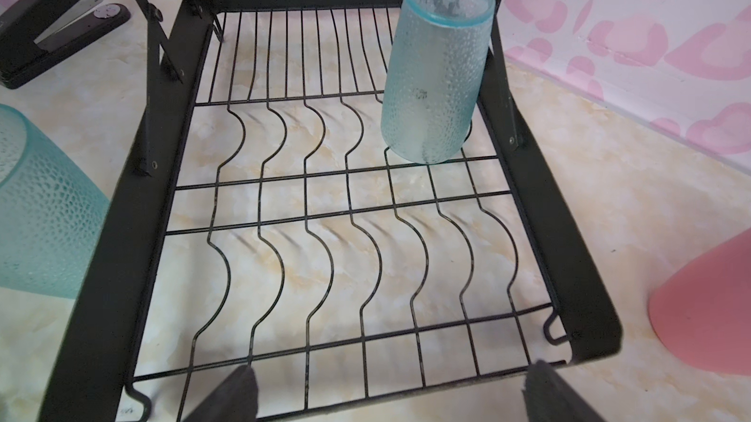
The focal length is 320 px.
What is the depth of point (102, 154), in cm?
29.7
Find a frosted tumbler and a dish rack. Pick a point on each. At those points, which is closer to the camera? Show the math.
Frosted tumbler: at (436, 60), depth ≈ 20.7 cm
Dish rack: at (332, 264), depth ≈ 23.2 cm
Compare the depths: 20.7 < 23.2
Closer: frosted tumbler
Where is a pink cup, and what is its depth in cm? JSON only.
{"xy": [747, 312], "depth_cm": 17.6}
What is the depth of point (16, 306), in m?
0.228
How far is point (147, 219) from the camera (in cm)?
21.9
